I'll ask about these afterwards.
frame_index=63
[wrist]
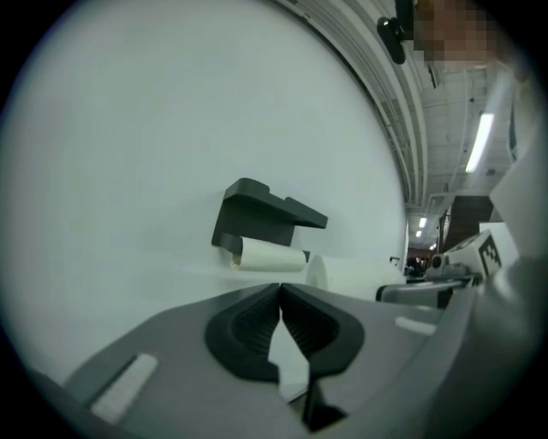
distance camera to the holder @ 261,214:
25.2 cm
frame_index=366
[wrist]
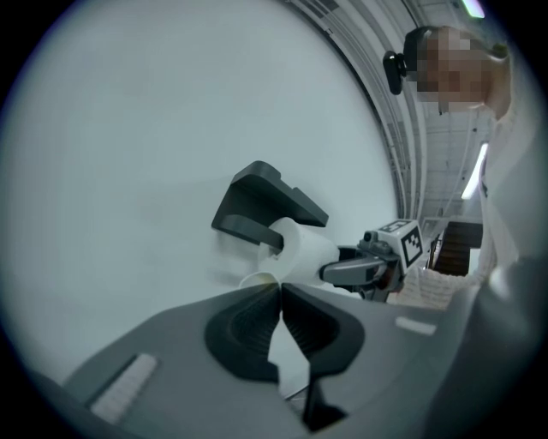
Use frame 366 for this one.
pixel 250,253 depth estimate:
23.8 cm
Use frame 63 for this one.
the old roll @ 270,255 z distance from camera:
16.5 cm
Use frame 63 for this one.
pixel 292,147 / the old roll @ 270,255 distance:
26.7 cm
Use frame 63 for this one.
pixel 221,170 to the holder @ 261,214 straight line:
11.1 cm
